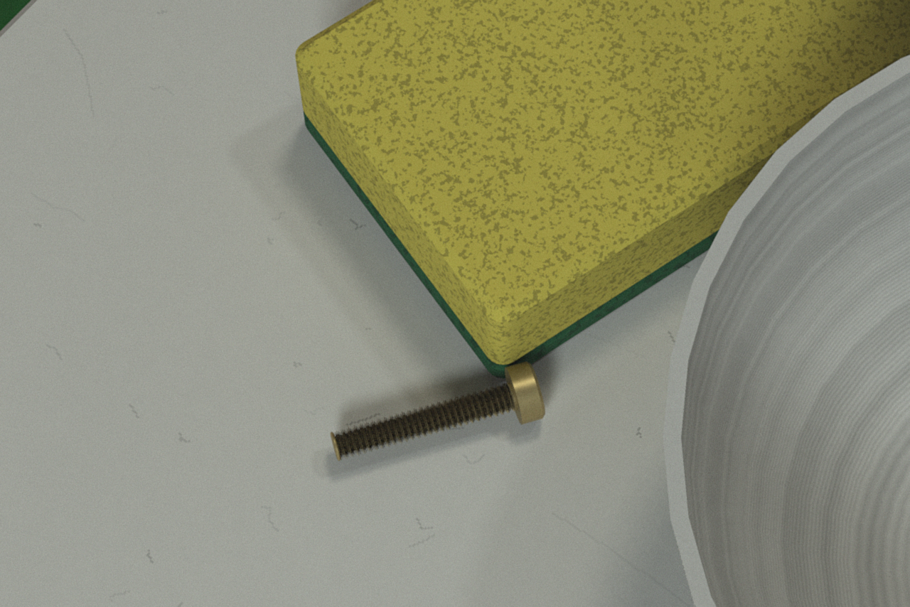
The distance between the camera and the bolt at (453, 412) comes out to 559 mm.
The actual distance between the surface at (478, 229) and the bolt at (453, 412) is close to 36 mm.
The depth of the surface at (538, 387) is 556 mm.
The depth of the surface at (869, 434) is 552 mm.
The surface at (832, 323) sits 544 mm from the camera.
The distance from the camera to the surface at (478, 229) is 548 mm.
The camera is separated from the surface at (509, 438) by 564 mm.
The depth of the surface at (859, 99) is 512 mm.
